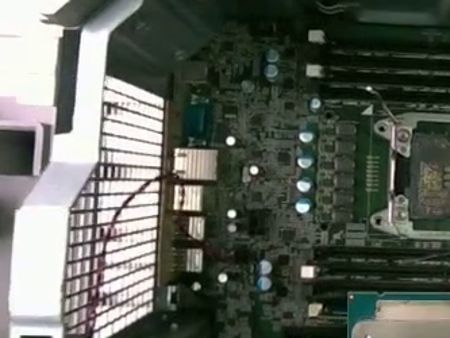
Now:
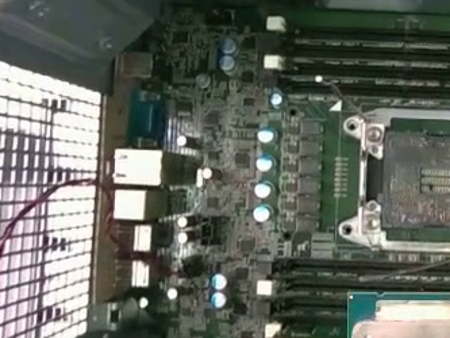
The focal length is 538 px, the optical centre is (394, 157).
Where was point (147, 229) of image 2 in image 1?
[201, 220]
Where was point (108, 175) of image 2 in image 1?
[169, 171]
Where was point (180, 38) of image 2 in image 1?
[226, 47]
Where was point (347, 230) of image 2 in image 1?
[378, 221]
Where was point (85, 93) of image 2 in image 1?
[153, 98]
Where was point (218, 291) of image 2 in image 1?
[263, 275]
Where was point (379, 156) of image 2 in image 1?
[406, 155]
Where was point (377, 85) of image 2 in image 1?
[405, 92]
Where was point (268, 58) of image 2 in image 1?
[309, 67]
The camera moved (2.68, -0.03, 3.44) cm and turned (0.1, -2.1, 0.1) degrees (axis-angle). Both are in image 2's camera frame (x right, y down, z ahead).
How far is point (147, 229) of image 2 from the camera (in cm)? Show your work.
Match in image 1: (201, 220)
Lens distortion: small
Corrected for the turn = (201, 220) rotated by (-0.1, 2.1, -0.1) degrees = (223, 220)
Parallax in x = 223 − 147 = 76 px
Pixels from centre = 223 − 394 = -171 px
Depth = (focal length × move right − pixels from centre × move ahead) ÷ parallax = (538 × 2.68 − (-171) × 3.44) ÷ 76 = (1441.84 − (-588.24)) ÷ 76 = 2030.08 ÷ 76 = 26.7 cm
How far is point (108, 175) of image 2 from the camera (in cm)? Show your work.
Match in image 1: (169, 171)
Lens distortion: small
Corrected for the turn = (169, 171) rotated by (-0.1, 2.1, -0.1) degrees = (192, 172)
Parallax in x = 192 − 108 = 84 px
Pixels from centre = 192 − 394 = -202 px
Depth = (focal length × move right − pixels from centre × move ahead) ÷ parallax = (538 × 2.68 − (-202) × 3.44) ÷ 84 = (1441.84 − (-694.88)) ÷ 84 = 2136.72 ÷ 84 = 25.4 cm
